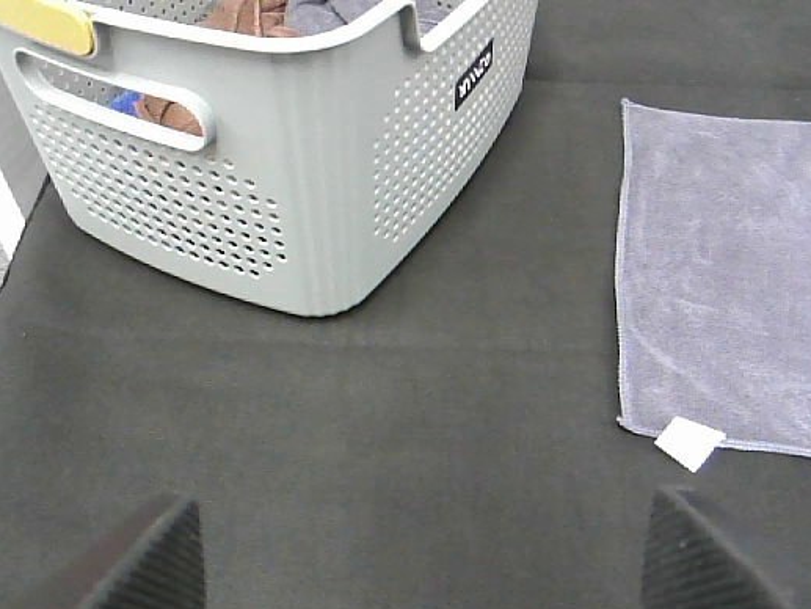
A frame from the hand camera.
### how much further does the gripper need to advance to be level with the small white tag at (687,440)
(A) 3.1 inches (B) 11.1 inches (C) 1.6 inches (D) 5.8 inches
(B)

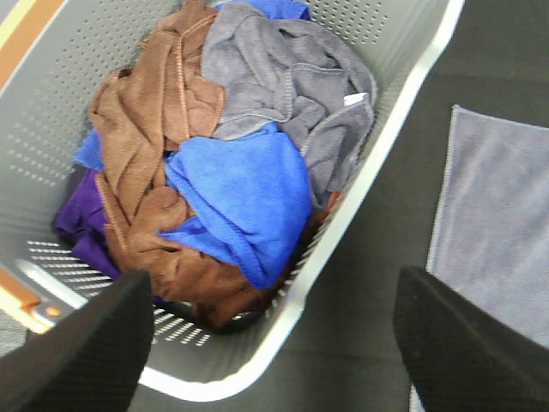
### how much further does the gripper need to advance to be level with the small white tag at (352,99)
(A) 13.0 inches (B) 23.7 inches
(A)

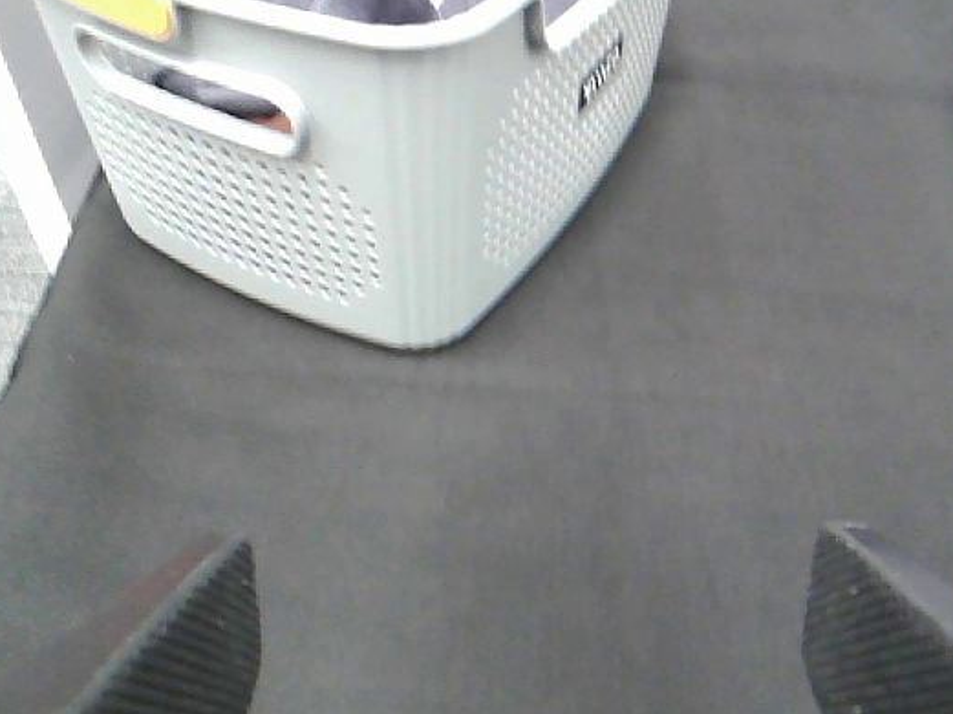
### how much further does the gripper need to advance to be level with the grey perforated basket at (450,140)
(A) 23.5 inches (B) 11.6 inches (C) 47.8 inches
(B)

